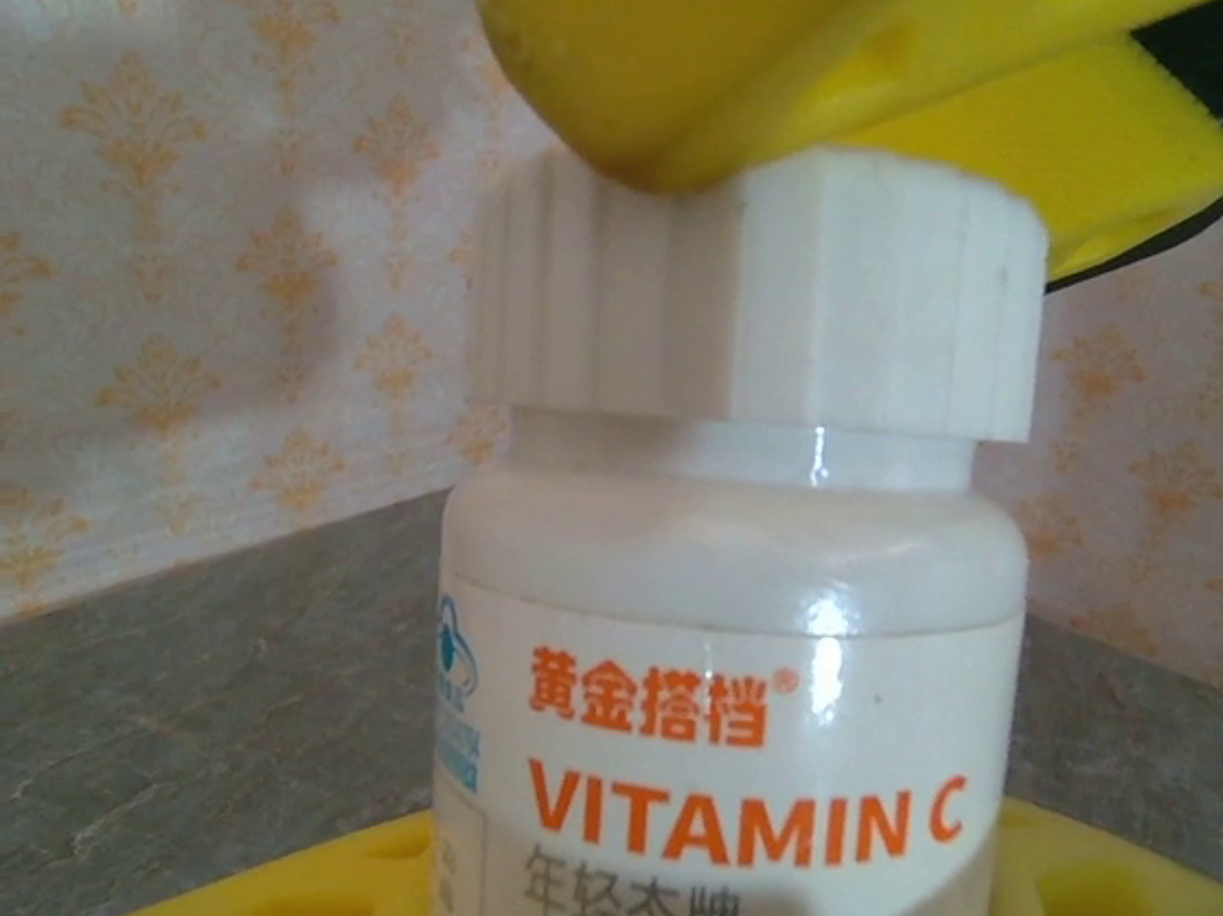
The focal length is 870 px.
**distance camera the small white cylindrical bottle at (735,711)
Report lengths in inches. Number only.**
1.9

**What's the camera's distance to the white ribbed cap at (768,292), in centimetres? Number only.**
4.7

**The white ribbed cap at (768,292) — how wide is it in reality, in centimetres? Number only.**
1.4

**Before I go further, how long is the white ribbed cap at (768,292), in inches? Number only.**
1.5

